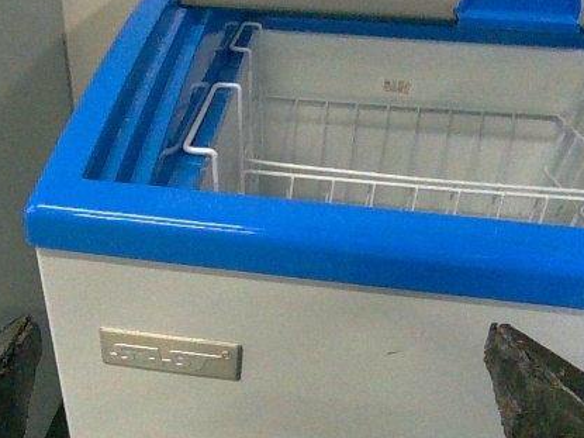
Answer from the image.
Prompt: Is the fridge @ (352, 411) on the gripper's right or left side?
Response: Right.

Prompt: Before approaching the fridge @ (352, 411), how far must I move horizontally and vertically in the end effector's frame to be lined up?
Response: Right by 6.2 cm, down by 15.5 cm.

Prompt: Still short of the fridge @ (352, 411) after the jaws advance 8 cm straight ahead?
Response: Yes.

